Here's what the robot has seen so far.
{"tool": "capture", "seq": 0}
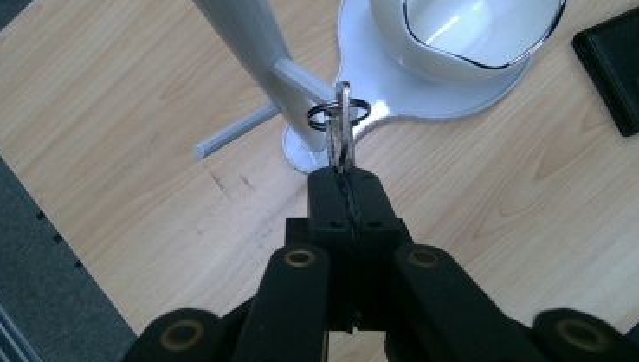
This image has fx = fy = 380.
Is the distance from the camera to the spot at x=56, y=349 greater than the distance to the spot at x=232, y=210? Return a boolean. true
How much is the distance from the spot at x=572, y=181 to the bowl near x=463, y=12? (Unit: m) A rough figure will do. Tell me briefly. 0.17 metres
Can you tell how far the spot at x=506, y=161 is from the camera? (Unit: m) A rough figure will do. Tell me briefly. Looks like 0.32 metres.
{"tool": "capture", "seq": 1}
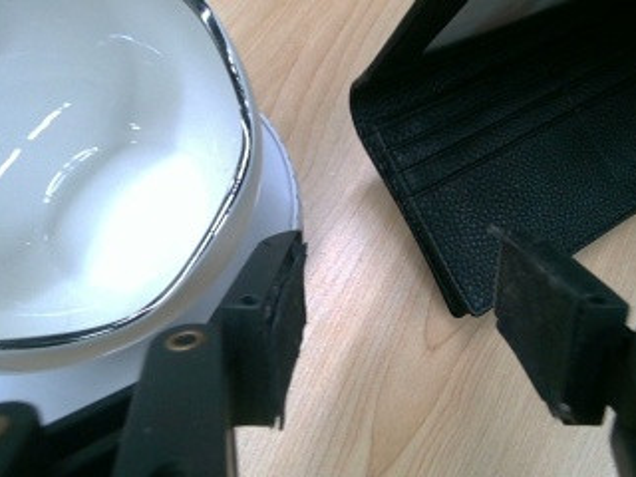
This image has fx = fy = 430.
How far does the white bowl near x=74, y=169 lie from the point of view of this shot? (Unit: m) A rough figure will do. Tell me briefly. Approximately 0.20 metres.
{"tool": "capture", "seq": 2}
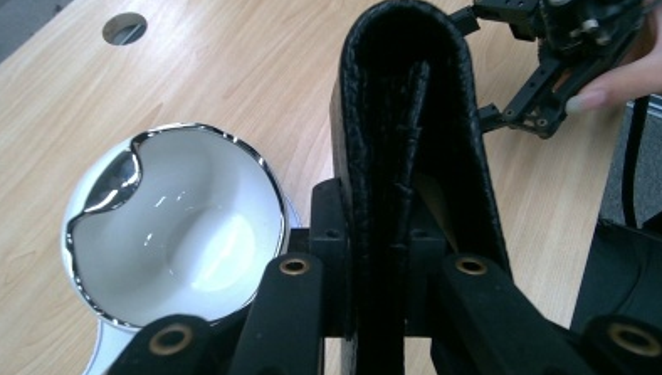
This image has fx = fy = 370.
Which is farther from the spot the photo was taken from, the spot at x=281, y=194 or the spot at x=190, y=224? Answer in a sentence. The spot at x=190, y=224 sits farther back.
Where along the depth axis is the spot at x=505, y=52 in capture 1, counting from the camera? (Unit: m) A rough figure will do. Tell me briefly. Approximately 0.18 metres.
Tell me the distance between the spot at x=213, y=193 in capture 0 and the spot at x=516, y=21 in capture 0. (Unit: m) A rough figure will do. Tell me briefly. About 0.29 metres.
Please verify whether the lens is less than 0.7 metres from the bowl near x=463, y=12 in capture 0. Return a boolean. true
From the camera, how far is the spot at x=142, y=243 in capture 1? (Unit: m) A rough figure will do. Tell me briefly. About 0.19 metres from the camera.
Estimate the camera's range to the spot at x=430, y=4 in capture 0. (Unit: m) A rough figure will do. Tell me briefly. Close to 0.32 metres.
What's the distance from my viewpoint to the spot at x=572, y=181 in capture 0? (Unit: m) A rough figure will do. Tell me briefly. 0.32 metres or so.
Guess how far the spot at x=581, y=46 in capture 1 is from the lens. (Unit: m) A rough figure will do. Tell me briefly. 0.19 metres.
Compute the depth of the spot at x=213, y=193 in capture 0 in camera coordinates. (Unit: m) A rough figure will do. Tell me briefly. Around 0.34 metres.
